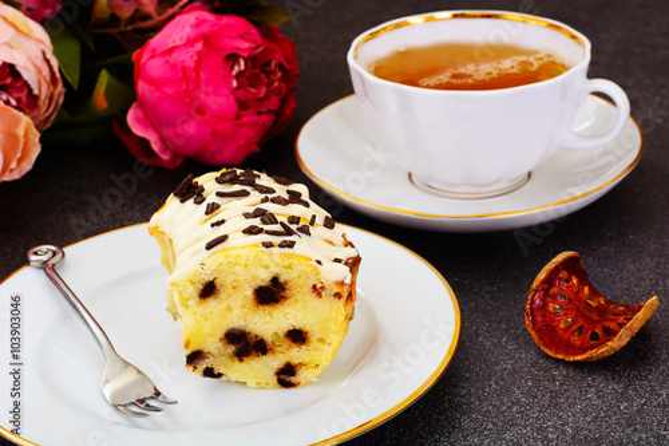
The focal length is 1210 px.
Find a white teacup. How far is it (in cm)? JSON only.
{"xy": [478, 118], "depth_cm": 52.2}
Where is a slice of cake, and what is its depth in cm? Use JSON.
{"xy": [256, 276], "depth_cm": 44.2}
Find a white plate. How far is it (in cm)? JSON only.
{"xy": [411, 206], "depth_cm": 54.7}
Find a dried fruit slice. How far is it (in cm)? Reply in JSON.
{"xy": [578, 314], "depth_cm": 46.9}
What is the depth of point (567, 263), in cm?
47.6
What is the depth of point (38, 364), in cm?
45.2
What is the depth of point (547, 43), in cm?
57.4
